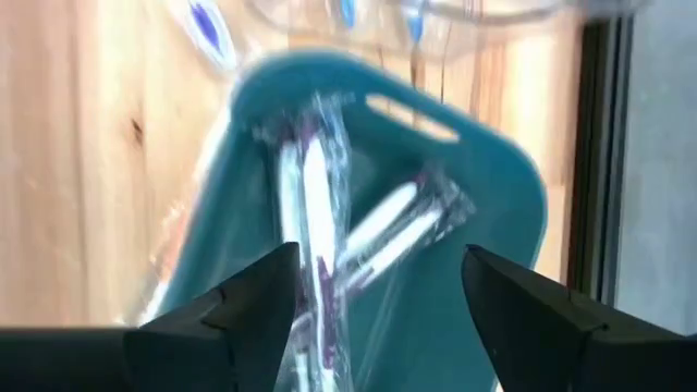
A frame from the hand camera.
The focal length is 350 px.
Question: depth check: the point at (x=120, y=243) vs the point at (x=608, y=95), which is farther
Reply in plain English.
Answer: Comparing the point at (x=120, y=243) with the point at (x=608, y=95), the object at greater depth is the point at (x=608, y=95).

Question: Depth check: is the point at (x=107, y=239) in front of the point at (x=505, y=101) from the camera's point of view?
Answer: yes

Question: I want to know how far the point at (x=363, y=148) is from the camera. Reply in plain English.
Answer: The distance from the camera to the point at (x=363, y=148) is 0.200m.

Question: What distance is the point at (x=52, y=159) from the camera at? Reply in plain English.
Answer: The distance between the lens and the point at (x=52, y=159) is 0.158m.

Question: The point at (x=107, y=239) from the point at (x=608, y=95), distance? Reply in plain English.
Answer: As the crow flies, the point at (x=107, y=239) to the point at (x=608, y=95) is 0.335m.

